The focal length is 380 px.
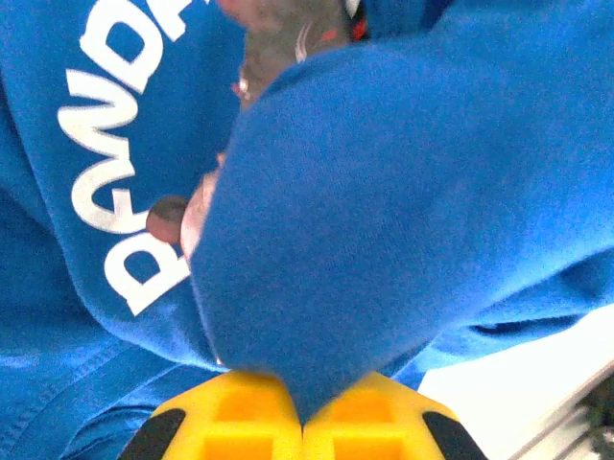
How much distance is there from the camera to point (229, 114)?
0.539 feet

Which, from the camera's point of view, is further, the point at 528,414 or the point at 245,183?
the point at 528,414

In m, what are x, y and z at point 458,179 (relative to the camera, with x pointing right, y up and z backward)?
(0.043, 0.015, -0.102)

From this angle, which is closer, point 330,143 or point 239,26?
point 330,143

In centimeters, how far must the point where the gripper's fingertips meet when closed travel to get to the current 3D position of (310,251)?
3.0

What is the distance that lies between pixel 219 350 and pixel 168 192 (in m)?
0.084

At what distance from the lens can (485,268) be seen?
9.3 centimetres

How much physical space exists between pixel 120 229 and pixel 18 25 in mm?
72

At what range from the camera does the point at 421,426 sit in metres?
0.060

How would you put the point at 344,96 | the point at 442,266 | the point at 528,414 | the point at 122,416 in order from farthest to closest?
the point at 528,414 → the point at 122,416 → the point at 344,96 → the point at 442,266

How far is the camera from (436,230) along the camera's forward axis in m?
0.095

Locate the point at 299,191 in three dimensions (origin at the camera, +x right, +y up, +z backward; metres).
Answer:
(0.000, 0.011, -0.102)

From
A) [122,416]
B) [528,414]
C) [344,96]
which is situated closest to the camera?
[344,96]

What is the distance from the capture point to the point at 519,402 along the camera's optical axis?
272 millimetres

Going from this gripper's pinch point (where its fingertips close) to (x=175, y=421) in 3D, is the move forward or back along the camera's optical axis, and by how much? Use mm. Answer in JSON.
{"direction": "back", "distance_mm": 33}

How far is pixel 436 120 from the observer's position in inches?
4.26

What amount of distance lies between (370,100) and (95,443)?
166mm

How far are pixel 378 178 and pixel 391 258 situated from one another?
0.075 feet

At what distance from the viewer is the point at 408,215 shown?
9.7 centimetres

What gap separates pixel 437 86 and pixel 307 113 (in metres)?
0.040

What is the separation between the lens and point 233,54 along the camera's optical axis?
0.540ft

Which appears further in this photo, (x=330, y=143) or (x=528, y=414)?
(x=528, y=414)

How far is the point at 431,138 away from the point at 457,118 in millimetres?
11

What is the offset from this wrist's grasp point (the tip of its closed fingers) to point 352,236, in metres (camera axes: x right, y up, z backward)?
(0.012, 0.033, -0.001)

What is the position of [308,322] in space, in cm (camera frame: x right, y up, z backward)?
(0.2, -2.1, -8.8)

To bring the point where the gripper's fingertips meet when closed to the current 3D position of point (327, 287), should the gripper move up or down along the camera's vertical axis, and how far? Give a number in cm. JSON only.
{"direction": "up", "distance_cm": 2.1}

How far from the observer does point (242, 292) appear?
9.4 cm
